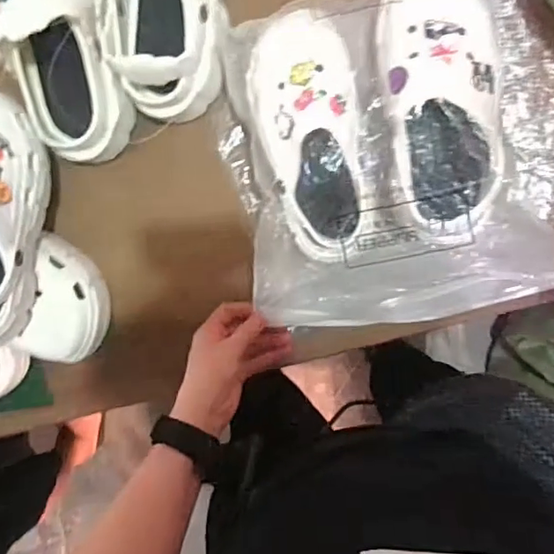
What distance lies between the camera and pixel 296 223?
0.540 m

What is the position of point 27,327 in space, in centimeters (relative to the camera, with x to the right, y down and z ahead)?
(-25.6, 5.2, 57.9)

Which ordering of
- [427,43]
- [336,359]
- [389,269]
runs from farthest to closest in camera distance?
1. [336,359]
2. [389,269]
3. [427,43]

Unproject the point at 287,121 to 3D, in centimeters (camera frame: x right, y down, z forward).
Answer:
(1.0, -14.5, 52.2)

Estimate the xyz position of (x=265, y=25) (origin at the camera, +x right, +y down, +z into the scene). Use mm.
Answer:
(-10, -235, 524)

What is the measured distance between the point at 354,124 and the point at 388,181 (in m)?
0.064

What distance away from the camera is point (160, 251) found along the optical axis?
0.641 metres

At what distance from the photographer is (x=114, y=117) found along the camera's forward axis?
567 mm

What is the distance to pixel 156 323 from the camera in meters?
0.659

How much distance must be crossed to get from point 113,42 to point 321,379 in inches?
34.21

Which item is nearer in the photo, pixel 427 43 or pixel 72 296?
pixel 427 43

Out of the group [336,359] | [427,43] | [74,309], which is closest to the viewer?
[427,43]

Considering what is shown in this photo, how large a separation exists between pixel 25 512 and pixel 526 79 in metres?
0.964

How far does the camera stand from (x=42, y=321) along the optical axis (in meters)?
0.583

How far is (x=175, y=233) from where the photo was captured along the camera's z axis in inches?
25.03

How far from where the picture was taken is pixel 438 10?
488 mm

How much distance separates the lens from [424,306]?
1.782 feet

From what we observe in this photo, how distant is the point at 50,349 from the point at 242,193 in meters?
0.259

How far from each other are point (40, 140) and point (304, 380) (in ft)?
2.666

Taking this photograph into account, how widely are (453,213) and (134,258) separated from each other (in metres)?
0.355

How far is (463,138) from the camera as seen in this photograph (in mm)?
470

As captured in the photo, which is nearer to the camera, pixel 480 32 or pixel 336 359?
pixel 480 32

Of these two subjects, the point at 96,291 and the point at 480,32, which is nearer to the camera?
the point at 480,32
